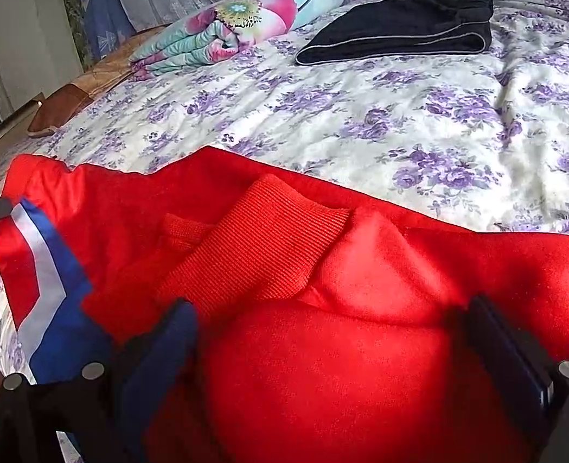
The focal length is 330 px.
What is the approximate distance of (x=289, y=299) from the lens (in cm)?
10.8

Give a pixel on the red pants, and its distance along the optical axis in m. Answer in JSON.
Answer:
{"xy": [359, 325], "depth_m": 0.099}

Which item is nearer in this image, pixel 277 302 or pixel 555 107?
pixel 277 302

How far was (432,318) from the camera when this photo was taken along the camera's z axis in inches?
3.92

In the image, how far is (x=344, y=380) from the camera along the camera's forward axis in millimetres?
89

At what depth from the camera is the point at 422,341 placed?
0.094 meters

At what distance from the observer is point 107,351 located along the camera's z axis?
0.462 ft

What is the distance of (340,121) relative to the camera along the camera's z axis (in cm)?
25.3

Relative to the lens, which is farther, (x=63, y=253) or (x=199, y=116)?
(x=199, y=116)

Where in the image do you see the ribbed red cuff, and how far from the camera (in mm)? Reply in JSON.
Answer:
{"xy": [261, 239], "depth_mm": 122}

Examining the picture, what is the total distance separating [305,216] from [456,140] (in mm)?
134

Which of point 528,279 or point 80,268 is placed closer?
point 528,279

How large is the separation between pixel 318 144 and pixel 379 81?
12.4 centimetres

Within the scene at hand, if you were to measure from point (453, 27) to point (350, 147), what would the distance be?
0.270m

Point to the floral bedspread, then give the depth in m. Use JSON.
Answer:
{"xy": [522, 119], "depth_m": 0.186}

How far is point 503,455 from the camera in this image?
0.062m

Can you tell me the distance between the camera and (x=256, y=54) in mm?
518

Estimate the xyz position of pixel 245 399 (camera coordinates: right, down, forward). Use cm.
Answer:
(-1.3, 5.0, 9.0)

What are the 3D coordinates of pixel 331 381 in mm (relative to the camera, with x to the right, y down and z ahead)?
(12, 43, 88)

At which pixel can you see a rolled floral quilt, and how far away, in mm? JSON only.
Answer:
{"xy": [240, 21], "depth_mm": 507}

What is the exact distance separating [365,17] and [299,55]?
130 mm
